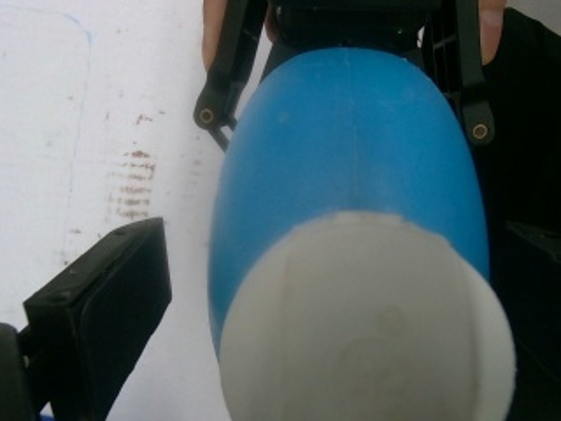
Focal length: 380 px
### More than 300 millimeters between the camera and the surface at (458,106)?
no

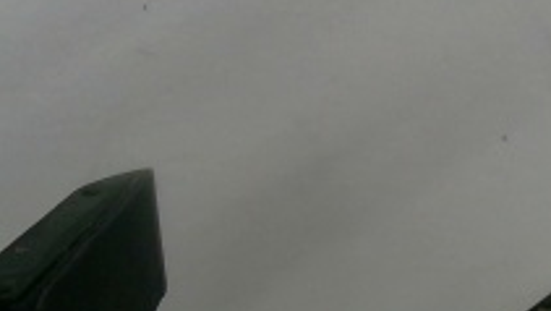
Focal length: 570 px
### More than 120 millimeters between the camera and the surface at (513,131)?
yes

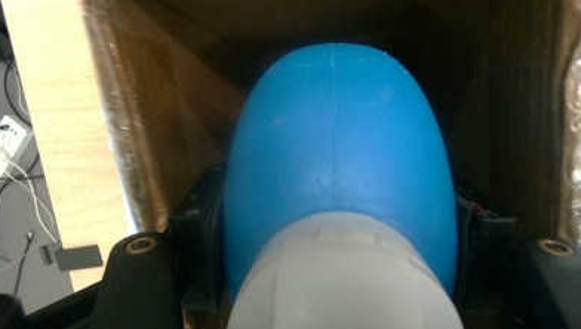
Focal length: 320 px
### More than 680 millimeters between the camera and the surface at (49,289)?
yes

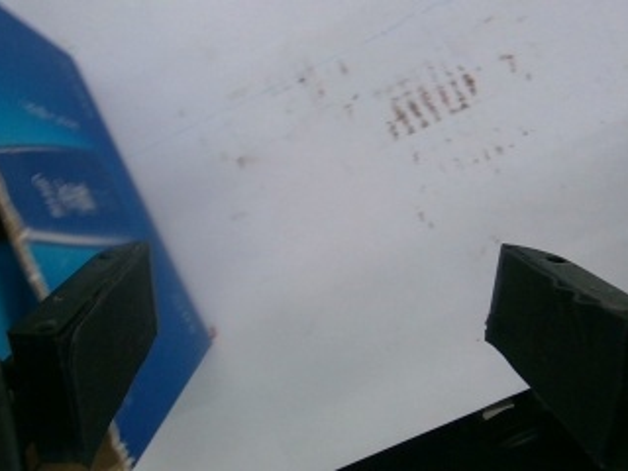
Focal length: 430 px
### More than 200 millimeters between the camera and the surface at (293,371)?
yes

